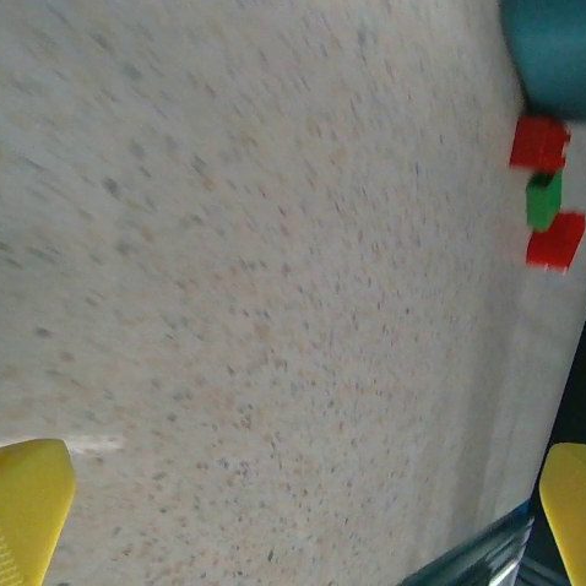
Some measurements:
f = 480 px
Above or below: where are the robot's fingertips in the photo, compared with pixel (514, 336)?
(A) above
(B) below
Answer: B
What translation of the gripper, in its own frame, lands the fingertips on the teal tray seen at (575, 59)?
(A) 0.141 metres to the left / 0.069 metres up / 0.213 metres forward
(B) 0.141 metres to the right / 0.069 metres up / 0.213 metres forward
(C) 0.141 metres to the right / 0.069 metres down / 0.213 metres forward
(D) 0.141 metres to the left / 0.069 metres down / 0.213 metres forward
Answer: B
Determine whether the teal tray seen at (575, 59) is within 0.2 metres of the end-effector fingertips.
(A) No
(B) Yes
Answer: A
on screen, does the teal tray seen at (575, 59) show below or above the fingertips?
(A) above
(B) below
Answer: A
